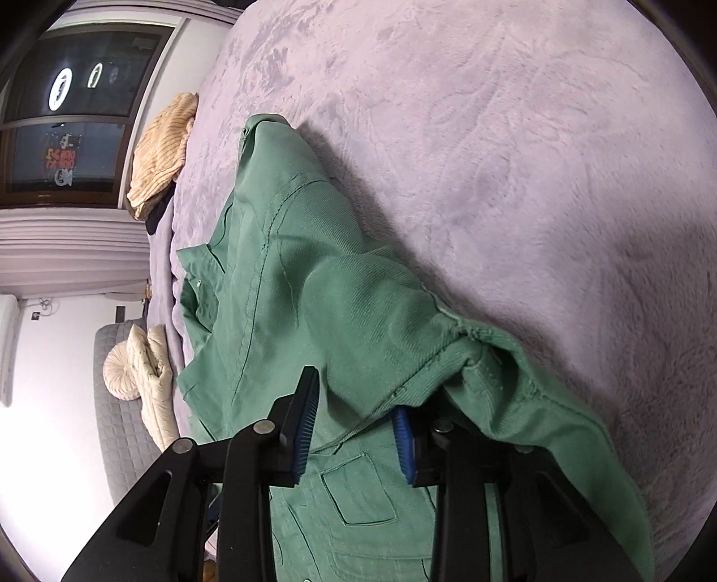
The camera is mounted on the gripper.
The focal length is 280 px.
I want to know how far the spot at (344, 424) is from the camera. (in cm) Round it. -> 11
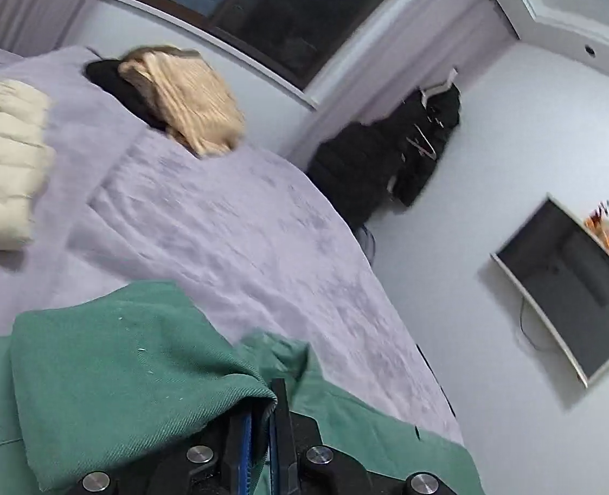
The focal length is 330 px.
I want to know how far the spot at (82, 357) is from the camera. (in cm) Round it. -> 11
